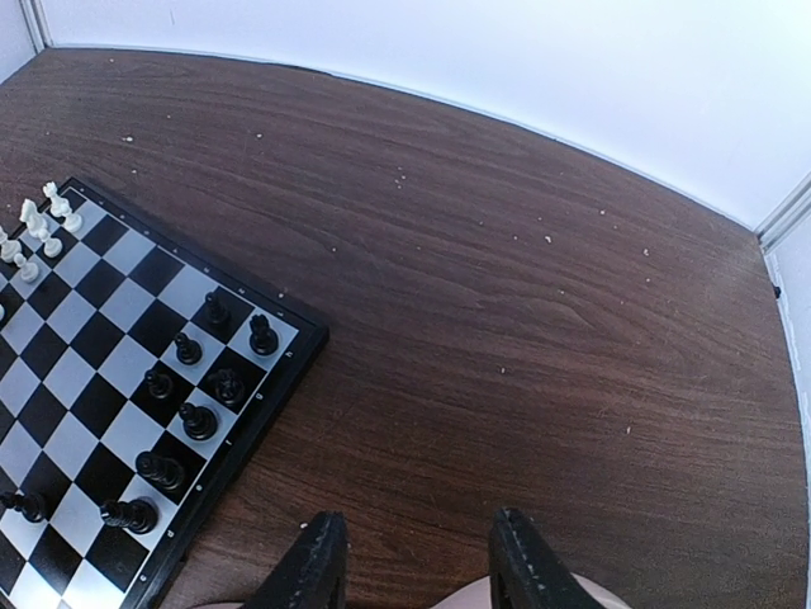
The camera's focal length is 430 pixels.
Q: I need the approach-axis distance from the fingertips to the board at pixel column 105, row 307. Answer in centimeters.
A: 15.3 cm.
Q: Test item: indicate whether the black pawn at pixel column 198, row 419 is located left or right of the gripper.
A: Left.
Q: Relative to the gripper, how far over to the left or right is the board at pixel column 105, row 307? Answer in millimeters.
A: Left: 207 mm.
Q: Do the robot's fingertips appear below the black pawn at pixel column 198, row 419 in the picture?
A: Yes.
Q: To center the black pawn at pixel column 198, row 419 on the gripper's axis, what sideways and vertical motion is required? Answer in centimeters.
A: Left: 11.7 cm, down: 5.4 cm.
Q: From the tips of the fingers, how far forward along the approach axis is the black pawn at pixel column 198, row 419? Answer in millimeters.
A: 102 mm.
